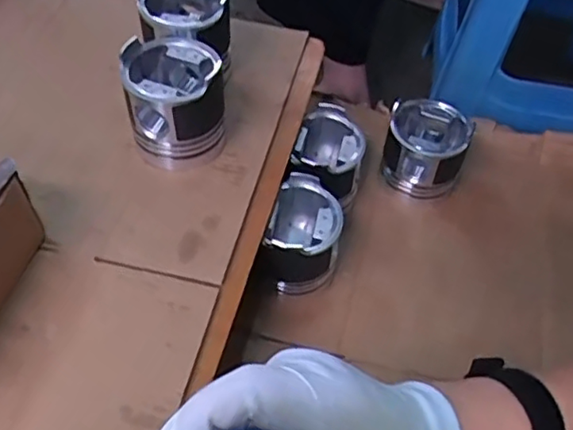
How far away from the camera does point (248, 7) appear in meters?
1.36

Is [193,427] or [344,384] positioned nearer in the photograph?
[193,427]

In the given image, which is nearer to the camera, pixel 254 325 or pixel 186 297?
pixel 186 297

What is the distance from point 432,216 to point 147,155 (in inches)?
14.19

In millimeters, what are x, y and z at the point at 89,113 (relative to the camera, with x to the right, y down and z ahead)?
(-223, -115, 695)

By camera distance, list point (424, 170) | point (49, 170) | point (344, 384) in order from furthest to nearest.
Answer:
point (424, 170), point (49, 170), point (344, 384)

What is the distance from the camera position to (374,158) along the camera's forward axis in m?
0.80

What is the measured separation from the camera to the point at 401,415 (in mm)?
275

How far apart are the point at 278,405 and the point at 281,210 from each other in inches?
18.06

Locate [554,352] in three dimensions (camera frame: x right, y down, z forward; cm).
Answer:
(30.1, 15.5, 69.1)

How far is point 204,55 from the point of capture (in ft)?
2.02

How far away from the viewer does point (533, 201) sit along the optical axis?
2.651ft

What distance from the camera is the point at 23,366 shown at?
0.51 metres

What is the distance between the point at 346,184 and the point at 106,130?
0.898 feet

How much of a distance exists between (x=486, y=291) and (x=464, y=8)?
0.46 m

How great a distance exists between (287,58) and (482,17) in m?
0.35

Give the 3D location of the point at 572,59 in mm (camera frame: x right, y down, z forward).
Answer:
(558, -304, 1197)

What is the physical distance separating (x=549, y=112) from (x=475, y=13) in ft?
0.66

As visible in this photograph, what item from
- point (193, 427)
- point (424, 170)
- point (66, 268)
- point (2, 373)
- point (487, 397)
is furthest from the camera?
point (424, 170)

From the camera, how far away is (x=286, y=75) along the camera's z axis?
2.456 ft

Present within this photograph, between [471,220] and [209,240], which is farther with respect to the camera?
[471,220]

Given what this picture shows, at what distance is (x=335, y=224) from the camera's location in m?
0.64

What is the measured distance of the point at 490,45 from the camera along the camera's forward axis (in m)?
0.94
